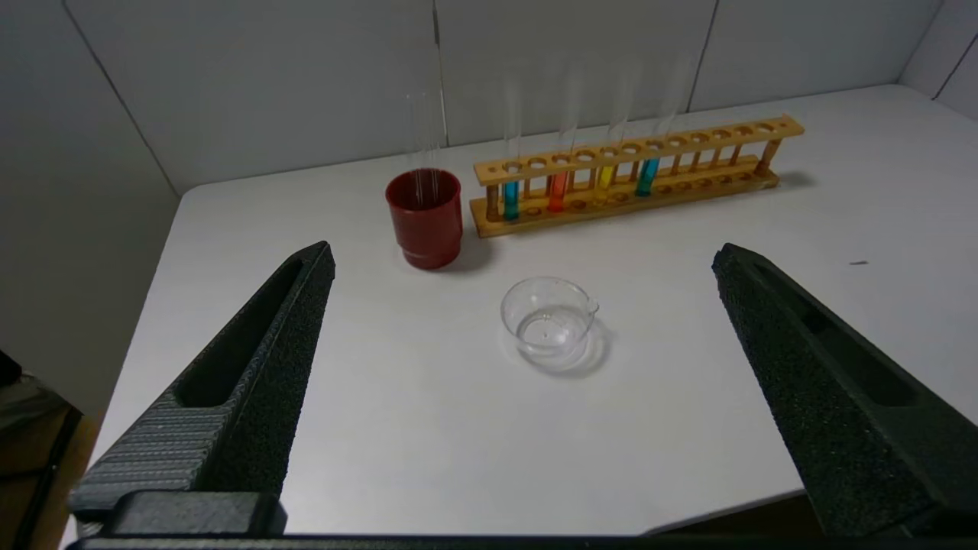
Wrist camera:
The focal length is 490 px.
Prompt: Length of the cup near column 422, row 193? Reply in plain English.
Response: Estimated 11.1 cm.

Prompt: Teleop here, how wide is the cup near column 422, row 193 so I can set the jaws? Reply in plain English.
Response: Close to 7.7 cm.

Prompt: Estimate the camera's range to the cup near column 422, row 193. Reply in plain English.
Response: The cup near column 422, row 193 sits about 56.5 cm away.

